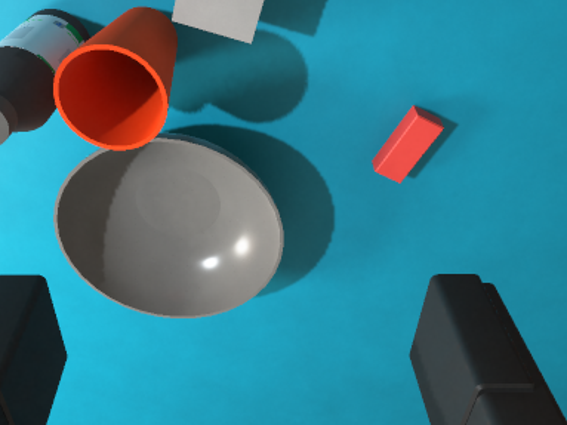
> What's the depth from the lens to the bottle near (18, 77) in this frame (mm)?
326 millimeters.
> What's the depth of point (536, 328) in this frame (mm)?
610 millimeters.
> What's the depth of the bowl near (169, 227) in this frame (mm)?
522 millimeters.
